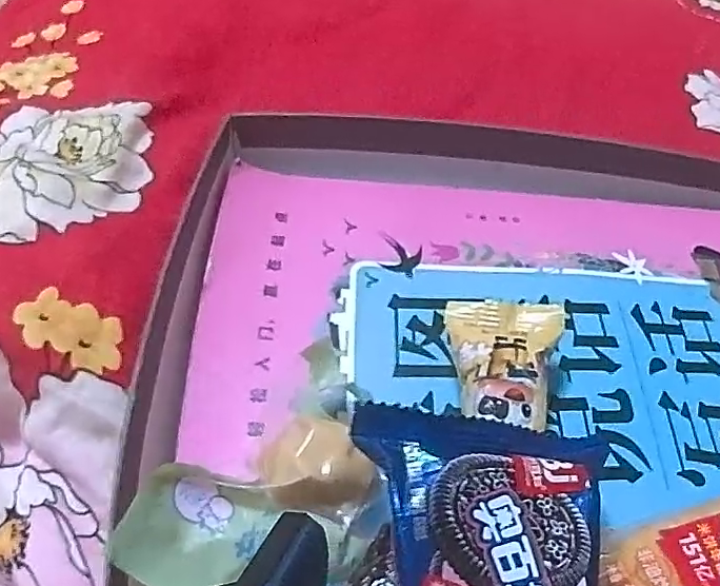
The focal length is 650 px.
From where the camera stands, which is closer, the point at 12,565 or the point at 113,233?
the point at 12,565

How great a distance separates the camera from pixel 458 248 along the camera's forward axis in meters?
0.271

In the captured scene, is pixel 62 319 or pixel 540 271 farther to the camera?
pixel 540 271

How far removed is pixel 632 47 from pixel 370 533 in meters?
0.397

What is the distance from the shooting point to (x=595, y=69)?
39.2cm

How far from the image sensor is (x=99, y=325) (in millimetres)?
222

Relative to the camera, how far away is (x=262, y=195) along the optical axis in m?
0.280

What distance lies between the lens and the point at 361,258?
26.5 cm

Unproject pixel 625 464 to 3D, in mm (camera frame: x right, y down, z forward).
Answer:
(91, 60, 206)

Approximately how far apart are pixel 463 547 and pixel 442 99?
269 mm

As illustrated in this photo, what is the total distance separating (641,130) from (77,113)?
0.314m

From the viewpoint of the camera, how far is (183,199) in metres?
0.283

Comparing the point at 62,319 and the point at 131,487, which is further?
the point at 62,319

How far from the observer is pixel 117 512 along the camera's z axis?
0.165 m

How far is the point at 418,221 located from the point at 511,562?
0.556 ft

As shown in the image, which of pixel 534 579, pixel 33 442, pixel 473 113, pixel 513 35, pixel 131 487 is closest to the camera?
pixel 534 579

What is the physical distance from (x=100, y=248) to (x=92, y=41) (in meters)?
0.207

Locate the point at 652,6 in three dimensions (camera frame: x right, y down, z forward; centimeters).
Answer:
(23.8, -25.7, 48.7)

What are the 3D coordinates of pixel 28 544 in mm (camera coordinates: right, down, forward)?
(-119, 79, 191)

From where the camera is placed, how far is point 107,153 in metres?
0.281

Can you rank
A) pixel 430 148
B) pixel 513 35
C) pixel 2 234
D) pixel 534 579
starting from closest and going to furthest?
pixel 534 579
pixel 2 234
pixel 430 148
pixel 513 35

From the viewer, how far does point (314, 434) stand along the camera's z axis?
0.593 feet
